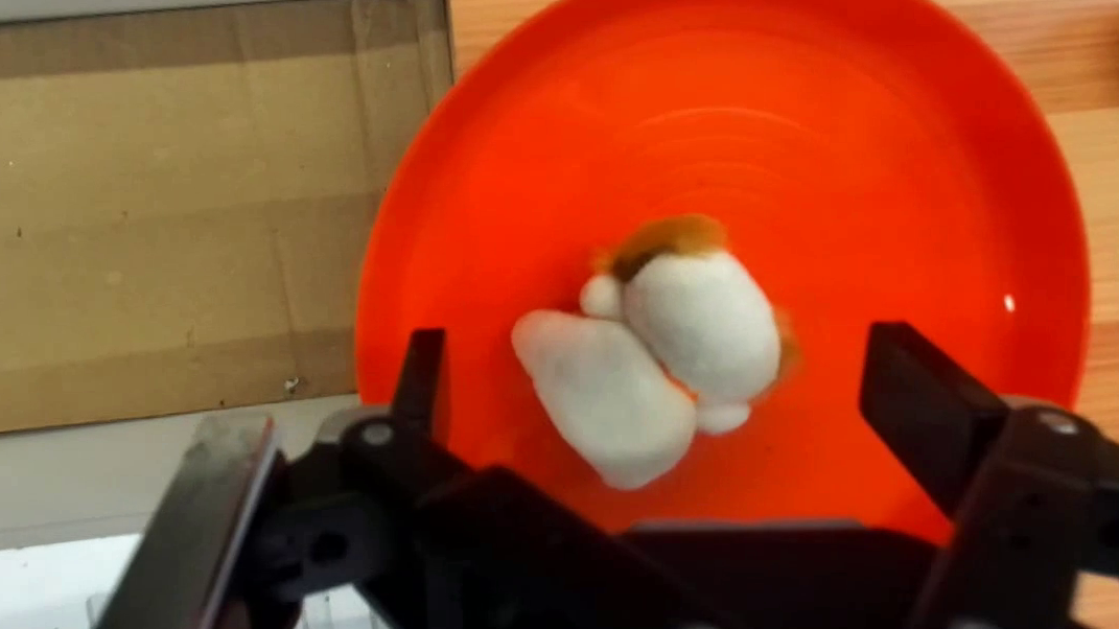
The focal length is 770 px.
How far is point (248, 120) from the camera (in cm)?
29.7
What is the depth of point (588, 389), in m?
0.184
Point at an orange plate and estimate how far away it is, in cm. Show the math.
Position in the image: (802, 120)
Endpoints: (372, 229), (1087, 256)
Span in pixels = √((1087 − 372)² + (256 − 229)²) = 716 px
Physical span ≈ 17.9 cm
Distance from the camera = focal length × physical span / span in pixels = 770 × 17.9 / 716 = 19.2 cm
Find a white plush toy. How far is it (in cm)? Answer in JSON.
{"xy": [703, 326], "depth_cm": 17.7}
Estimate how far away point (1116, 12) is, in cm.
22.3
